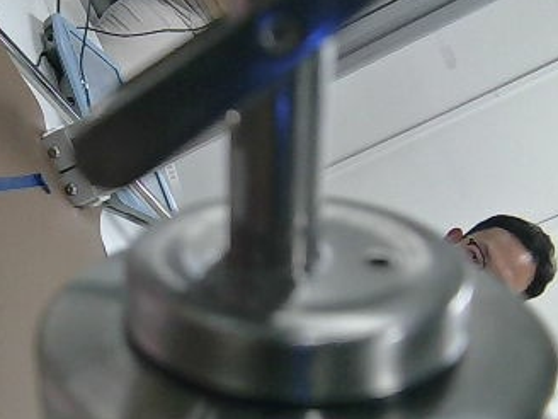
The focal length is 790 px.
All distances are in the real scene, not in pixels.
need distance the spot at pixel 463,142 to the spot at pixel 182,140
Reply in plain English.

Straight-line distance, the spot at pixel 463,142 to the spot at pixel 182,140: 2415mm.

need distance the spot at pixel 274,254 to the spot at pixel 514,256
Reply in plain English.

Straight-line distance, the spot at pixel 274,254 to the spot at pixel 514,256: 1419mm.

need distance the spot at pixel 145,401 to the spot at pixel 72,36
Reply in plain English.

Straight-line distance, the spot at pixel 145,401 to the spot at pixel 72,36: 1029mm.

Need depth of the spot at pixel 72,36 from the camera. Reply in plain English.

The scene depth at the spot at pixel 72,36 is 1092mm.

